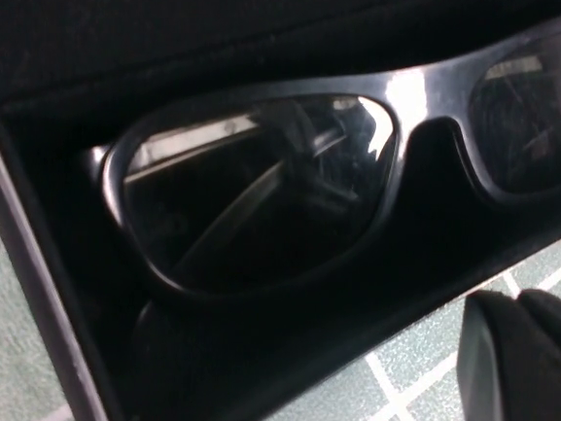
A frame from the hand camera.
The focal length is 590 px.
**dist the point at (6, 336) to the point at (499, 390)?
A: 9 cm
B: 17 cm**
A

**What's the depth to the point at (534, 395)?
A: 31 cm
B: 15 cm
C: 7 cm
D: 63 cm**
C

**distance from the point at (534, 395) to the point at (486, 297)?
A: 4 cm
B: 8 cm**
A

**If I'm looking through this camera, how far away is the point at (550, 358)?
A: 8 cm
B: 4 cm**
A

